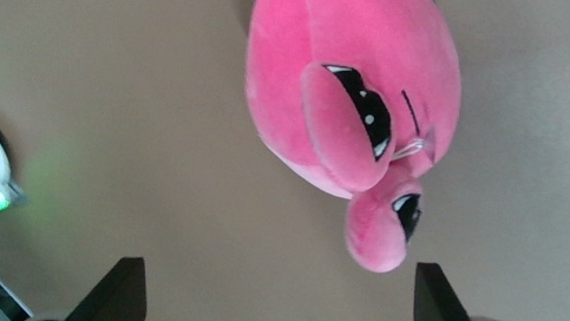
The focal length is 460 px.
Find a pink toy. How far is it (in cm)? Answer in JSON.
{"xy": [354, 73], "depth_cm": 22.6}
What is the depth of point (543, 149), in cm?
38.0
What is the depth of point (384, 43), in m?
0.25
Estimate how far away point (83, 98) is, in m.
0.48
